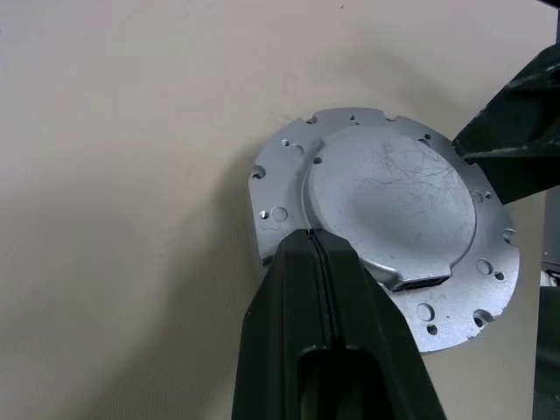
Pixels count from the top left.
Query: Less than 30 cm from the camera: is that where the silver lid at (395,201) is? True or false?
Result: True
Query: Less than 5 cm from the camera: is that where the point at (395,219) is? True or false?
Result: False
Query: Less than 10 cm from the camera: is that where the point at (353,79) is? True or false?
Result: False
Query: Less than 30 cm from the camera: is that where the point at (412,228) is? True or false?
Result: True
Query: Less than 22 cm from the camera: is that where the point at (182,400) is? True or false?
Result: True
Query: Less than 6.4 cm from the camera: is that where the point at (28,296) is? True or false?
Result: False
